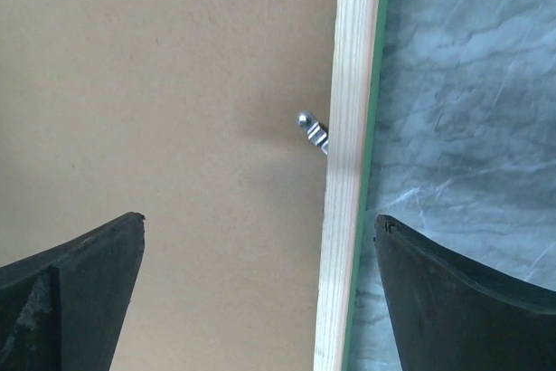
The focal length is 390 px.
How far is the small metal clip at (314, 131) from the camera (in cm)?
17.6
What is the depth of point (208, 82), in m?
0.186
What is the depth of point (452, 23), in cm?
14.5
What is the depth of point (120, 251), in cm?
12.7
